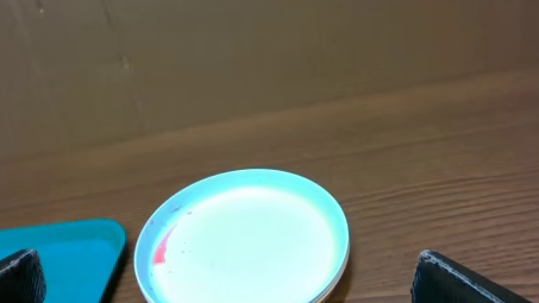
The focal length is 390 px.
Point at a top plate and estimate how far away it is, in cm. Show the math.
Position in the image: (248, 250)
Edges: (135, 255), (349, 255)
Size in the image = 349 - 135 = 214 px
Actual size ~ 18.0 cm
Distance from the camera = focal length * actual size / size in the image = 390 * 18.0 / 214 = 32.8 cm
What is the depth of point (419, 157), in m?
0.424
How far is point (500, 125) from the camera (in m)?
0.443
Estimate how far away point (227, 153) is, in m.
0.528
